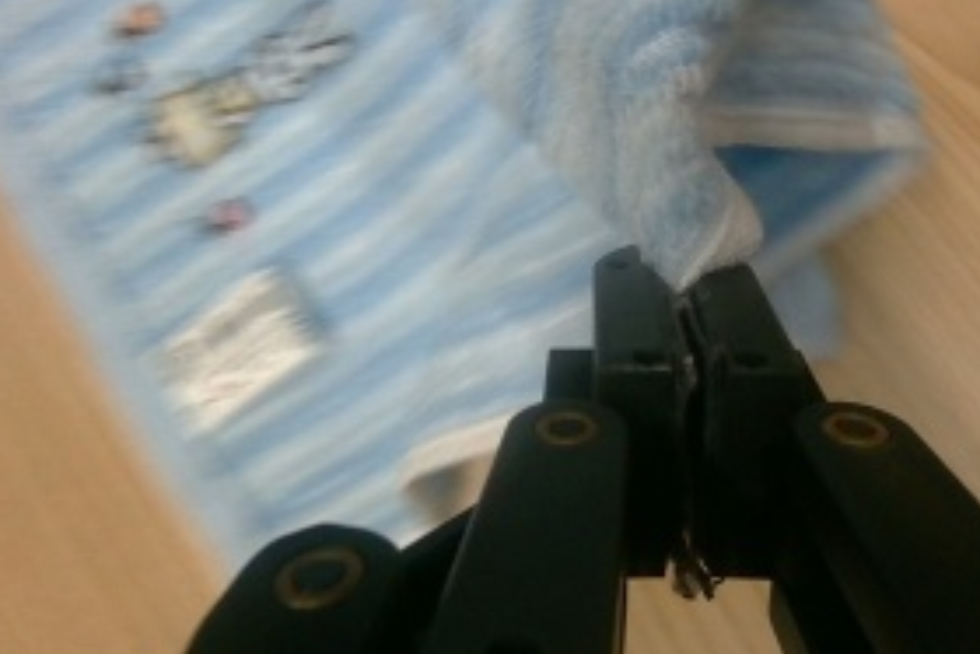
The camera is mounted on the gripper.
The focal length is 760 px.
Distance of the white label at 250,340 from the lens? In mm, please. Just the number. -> 201
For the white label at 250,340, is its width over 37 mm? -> No
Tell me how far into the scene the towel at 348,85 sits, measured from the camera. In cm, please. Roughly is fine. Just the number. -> 21
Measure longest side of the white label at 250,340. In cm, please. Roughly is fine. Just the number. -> 4
